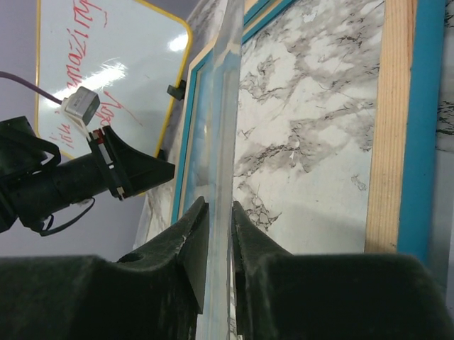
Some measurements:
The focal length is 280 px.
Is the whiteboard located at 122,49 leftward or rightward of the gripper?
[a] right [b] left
b
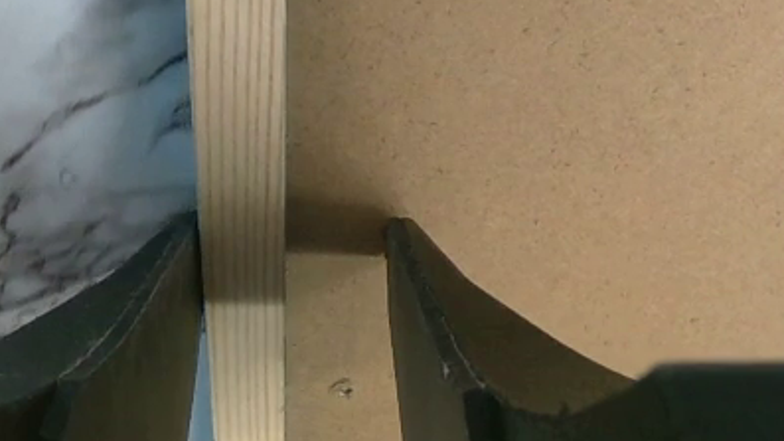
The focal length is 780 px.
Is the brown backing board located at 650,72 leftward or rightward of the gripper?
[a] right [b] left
a
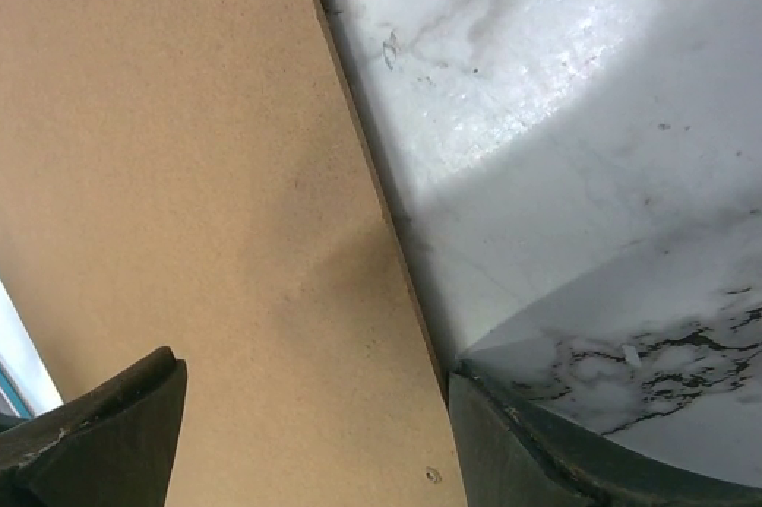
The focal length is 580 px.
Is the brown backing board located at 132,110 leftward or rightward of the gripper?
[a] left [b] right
a
